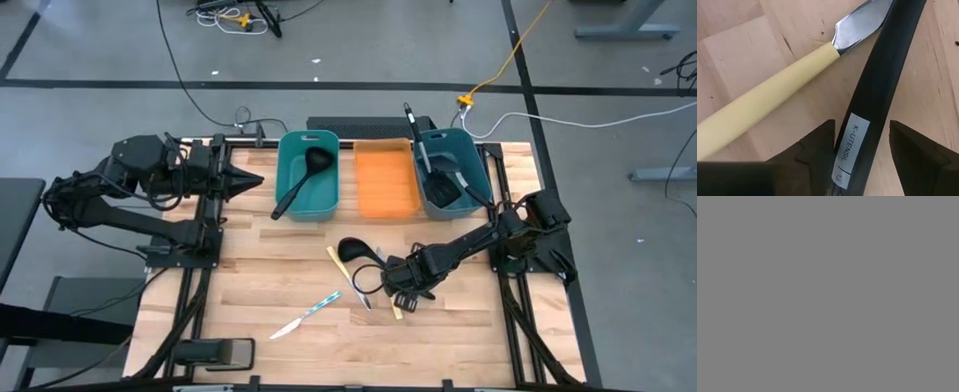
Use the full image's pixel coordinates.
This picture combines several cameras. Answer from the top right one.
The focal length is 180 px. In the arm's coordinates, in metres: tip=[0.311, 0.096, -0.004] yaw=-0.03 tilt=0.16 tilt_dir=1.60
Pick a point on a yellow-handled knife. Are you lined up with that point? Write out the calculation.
Yellow-handled knife: at (755, 108)
Going straight down, the gripper lands at: (865, 127)
Error right in the picture ≈ -0.063 m
Error up in the picture ≈ 0.011 m
Picture right, in the arm's axes = (cos(yaw), sin(yaw)) = (cos(-0.03), sin(-0.03)) = (1.000, -0.030)
Picture up, in the arm's axes = (-sin(yaw), cos(yaw)) = (0.030, 1.000)
Move = error right × picture right + error up × picture up = -0.063 × (1.000, -0.030) + 0.011 × (0.030, 1.000) = (-0.063, 0.013) m
Target = tip + move = (0.311, 0.096) + (-0.063, 0.013) = (0.248, 0.109) m
Length of the move = √((-0.063)² + 0.013²) = 0.064 m
Lined up (within 0.02 m)? 0.064 ≥ 0.02, so no
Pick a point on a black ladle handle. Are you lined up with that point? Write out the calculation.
Black ladle handle: at (878, 89)
Going straight down, the gripper lands at: (865, 127)
Error right in the picture ≈ 0.003 m
Error up in the picture ≈ 0.025 m
Picture right, in the arm's axes = (cos(yaw), sin(yaw)) = (cos(-0.03), sin(-0.03)) = (1.000, -0.030)
Picture up, in the arm's axes = (-sin(yaw), cos(yaw)) = (0.030, 1.000)
Move = error right × picture right + error up × picture up = 0.003 × (1.000, -0.030) + 0.025 × (0.030, 1.000) = (0.004, 0.025) m
Target = tip + move = (0.311, 0.096) + (0.004, 0.025) = (0.315, 0.121) m
Length of the move = √(0.004² + 0.025²) = 0.025 m
Lined up (within 0.02 m)? 0.025 ≥ 0.02, so no
